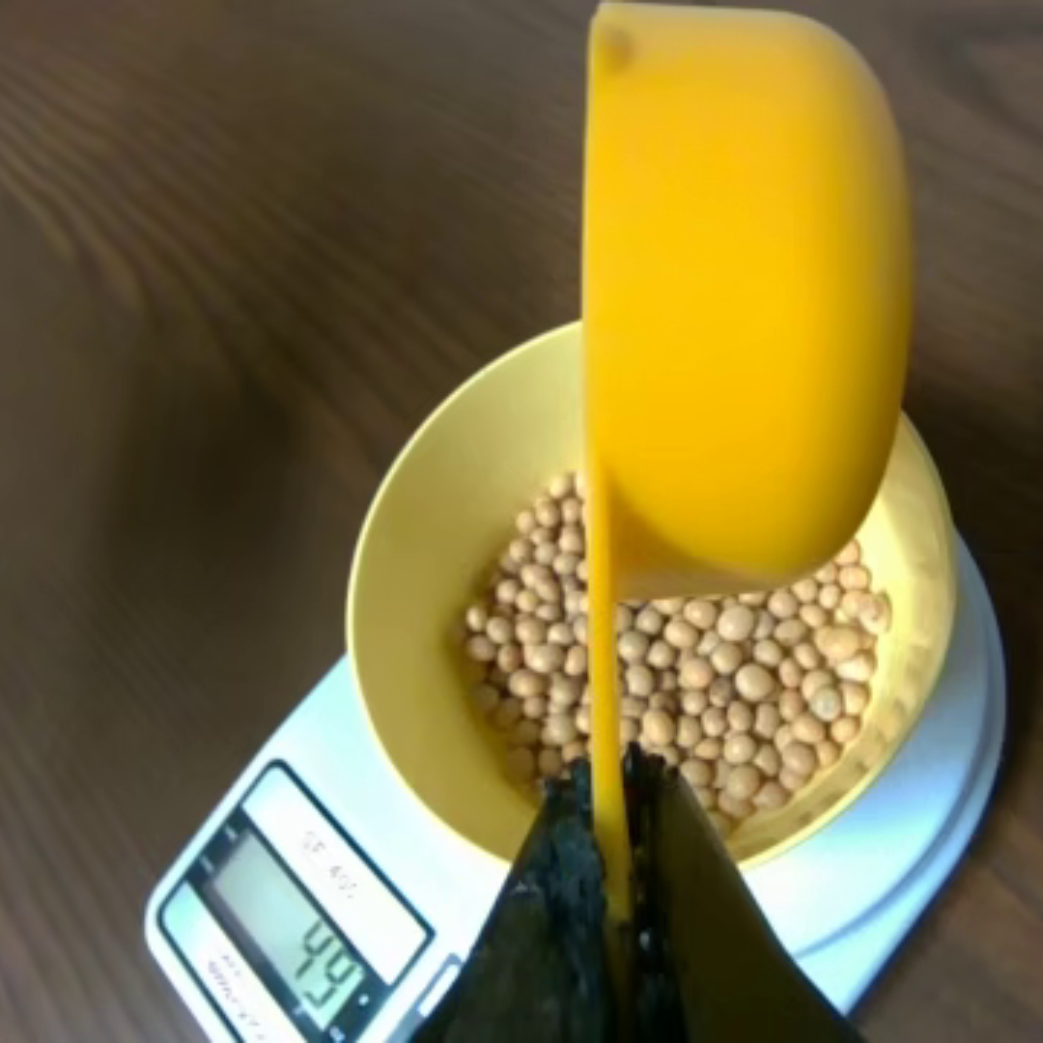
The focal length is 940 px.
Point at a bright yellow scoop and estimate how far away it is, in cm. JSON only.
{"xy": [746, 308], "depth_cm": 8.8}
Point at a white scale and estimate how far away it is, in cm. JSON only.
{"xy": [320, 902], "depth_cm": 23.6}
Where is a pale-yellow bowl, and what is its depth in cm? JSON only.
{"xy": [493, 444], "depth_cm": 21.8}
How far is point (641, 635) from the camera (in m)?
0.207
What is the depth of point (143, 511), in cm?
33.5
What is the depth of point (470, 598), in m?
0.221
